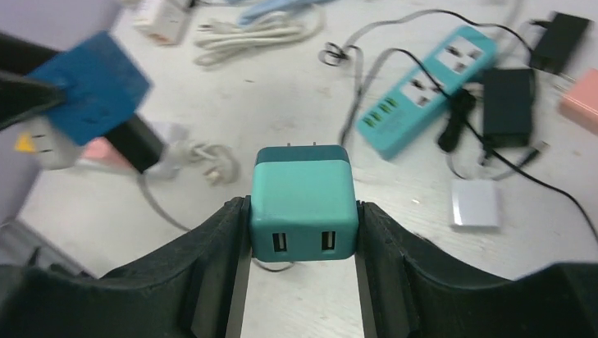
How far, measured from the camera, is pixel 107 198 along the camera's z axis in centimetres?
57.3

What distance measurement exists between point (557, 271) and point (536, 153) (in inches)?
13.83

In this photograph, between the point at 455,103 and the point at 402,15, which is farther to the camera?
the point at 402,15

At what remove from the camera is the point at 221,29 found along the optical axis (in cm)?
53.4

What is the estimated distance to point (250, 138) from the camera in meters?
0.48

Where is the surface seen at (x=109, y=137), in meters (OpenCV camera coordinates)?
(-0.153, -0.026, 0.291)

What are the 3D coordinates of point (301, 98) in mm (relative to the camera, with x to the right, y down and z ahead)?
(4, -91, 463)

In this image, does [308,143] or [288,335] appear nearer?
[288,335]

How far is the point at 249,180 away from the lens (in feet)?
1.52

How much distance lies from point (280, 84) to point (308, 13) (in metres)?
0.11

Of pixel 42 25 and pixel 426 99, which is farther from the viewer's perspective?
pixel 42 25

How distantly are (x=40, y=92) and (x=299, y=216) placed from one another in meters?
0.22

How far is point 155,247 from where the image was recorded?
0.50 m

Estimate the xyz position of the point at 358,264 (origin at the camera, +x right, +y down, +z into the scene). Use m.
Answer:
(0.022, 0.035, 0.131)

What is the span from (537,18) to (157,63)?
22.09 inches

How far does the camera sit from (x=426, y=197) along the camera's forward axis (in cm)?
36.0

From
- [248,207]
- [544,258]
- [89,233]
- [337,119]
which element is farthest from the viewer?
[89,233]

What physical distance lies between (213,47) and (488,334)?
532 millimetres

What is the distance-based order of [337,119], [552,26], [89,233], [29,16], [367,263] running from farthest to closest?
[29,16]
[89,233]
[337,119]
[552,26]
[367,263]

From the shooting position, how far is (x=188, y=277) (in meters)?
0.07

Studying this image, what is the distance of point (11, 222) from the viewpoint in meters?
0.66

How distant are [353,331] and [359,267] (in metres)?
0.26

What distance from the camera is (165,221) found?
0.51m
